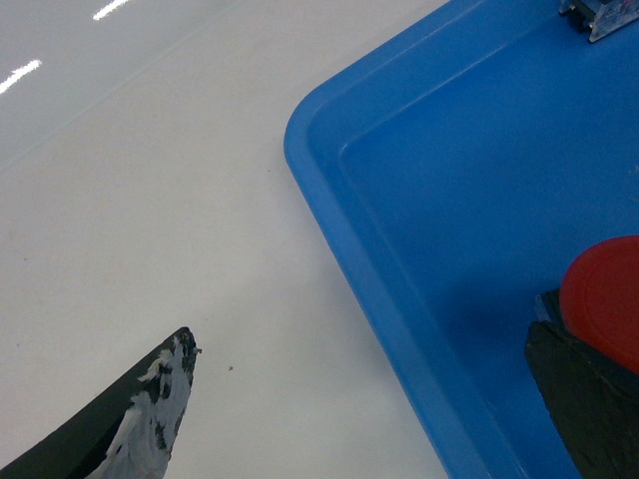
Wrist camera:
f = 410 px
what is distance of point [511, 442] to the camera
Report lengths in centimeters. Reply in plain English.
From the viewpoint of this photo, point [511, 442] is 16.5cm away.
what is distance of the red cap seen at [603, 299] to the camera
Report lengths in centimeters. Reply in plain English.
From the viewpoint of this photo, the red cap seen at [603, 299] is 10.9cm away.
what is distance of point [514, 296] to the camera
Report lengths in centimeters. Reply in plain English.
From the viewpoint of this photo, point [514, 296] is 18.3cm away.
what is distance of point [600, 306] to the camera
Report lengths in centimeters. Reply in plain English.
From the viewpoint of this photo, point [600, 306] is 10.8cm away.
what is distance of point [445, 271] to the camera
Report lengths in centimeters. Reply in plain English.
From the viewpoint of this photo, point [445, 271] is 19.6cm away.
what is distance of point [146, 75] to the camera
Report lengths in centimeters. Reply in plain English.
From the viewpoint of this photo, point [146, 75] is 32.9cm away.
